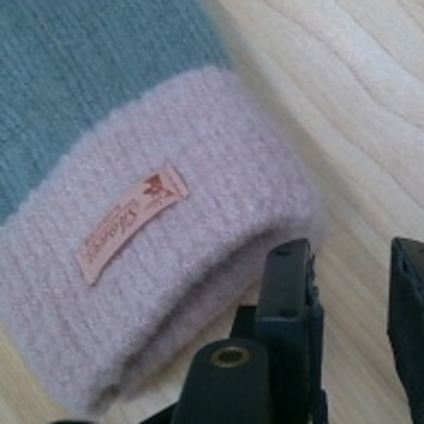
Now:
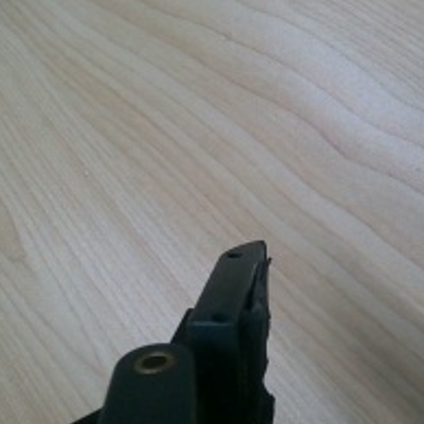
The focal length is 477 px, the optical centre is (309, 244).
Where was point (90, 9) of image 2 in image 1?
out of view
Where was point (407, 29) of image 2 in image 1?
out of view
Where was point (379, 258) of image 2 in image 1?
[400, 212]
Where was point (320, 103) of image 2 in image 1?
[354, 38]
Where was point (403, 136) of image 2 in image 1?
out of view
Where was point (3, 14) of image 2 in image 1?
out of view
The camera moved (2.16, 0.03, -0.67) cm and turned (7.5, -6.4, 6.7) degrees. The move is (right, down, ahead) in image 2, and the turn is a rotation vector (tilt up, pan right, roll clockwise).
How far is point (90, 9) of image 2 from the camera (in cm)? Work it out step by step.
Same point in image 1: out of view, so can't triangulate
Depth: about 19.9 cm
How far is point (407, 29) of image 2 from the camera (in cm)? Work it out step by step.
Same point in image 1: out of view, so can't triangulate
Depth: about 16.9 cm
